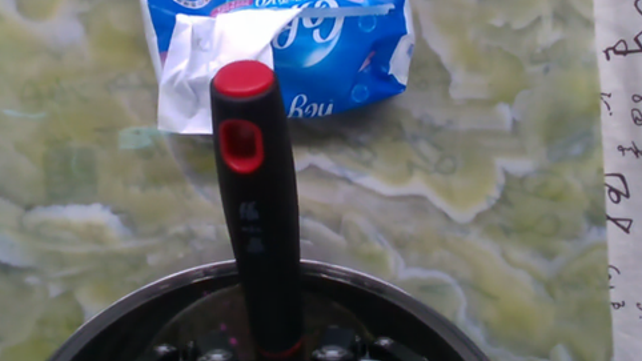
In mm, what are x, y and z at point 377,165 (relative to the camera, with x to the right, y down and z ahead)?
(35, -9, 379)

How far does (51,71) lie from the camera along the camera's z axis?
1.150ft

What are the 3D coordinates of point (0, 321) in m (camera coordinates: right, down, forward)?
(-0.197, 0.087, 0.362)

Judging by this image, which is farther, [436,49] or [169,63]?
[436,49]

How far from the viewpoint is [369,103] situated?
13.73 inches

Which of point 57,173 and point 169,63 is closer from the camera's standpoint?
point 169,63

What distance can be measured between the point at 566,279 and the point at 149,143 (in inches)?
10.94

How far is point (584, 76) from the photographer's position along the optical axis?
38.8 cm

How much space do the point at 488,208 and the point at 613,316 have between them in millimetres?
110

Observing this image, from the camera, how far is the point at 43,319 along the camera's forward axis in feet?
1.20

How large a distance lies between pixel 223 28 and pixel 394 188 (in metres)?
0.15

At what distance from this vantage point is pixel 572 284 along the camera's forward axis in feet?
1.31

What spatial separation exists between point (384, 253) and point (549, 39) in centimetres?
16.8

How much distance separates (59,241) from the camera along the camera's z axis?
1.184 ft

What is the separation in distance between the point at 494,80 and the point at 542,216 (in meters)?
0.09

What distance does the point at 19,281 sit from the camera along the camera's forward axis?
36.0 centimetres

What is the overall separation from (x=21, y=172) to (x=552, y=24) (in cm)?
33.7

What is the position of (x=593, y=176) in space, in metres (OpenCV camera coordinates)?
(0.172, -0.003, 0.395)

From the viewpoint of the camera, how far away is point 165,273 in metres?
0.37

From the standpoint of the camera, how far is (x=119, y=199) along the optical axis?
0.36 m

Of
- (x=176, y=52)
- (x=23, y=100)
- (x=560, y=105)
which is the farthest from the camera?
(x=560, y=105)

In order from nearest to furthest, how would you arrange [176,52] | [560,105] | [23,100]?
[176,52]
[23,100]
[560,105]
